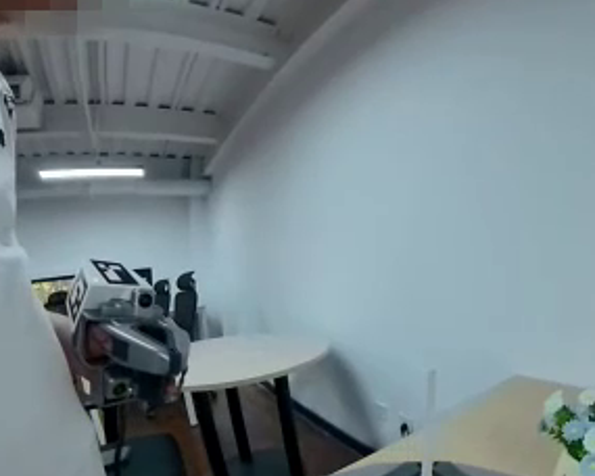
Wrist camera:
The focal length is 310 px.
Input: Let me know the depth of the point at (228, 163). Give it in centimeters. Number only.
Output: 411
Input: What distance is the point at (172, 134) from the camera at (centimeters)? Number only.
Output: 422
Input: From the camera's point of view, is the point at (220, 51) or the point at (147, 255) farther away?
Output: point at (147, 255)
